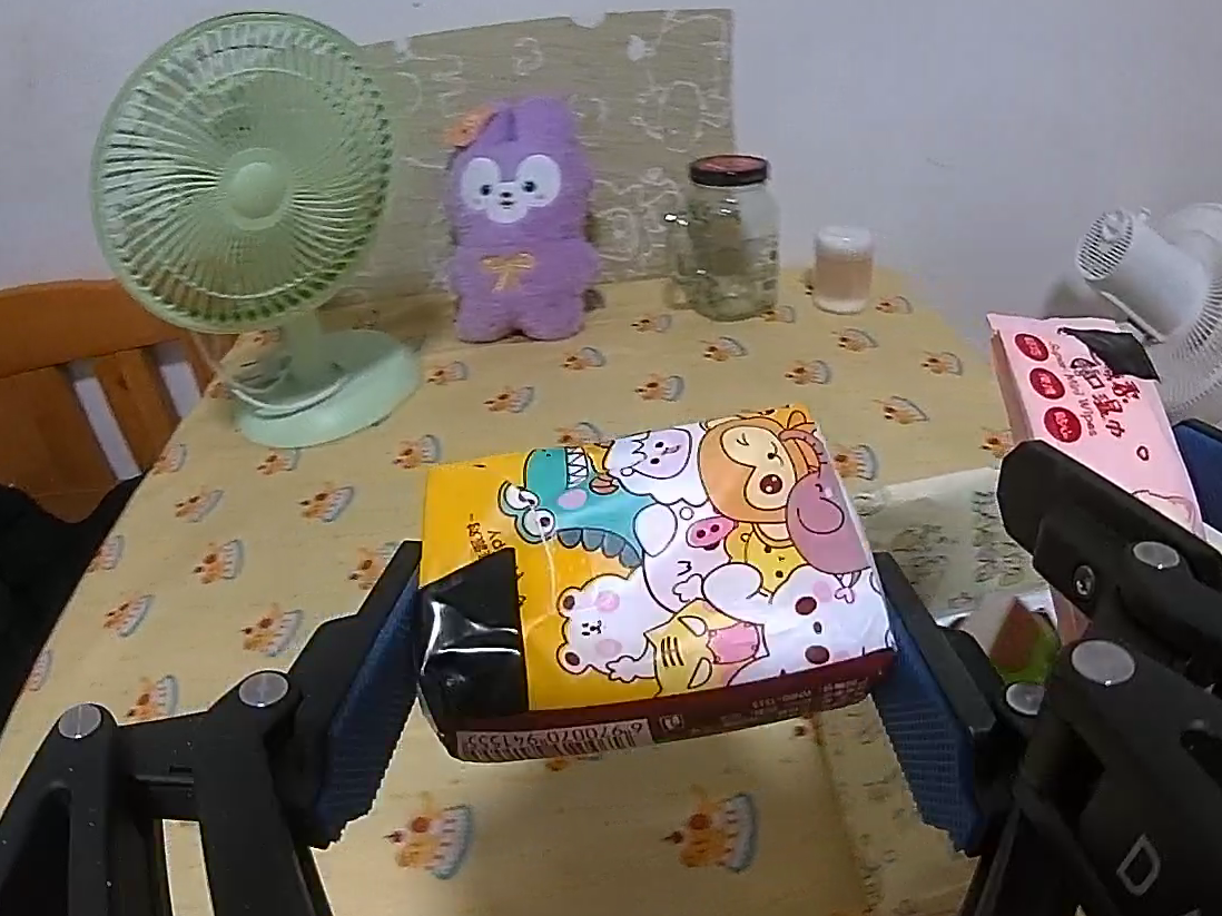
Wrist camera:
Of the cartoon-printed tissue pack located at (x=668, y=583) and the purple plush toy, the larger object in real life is the purple plush toy.
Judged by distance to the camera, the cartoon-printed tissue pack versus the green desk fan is closer.
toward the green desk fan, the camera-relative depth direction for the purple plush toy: closer
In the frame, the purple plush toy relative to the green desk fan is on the right.
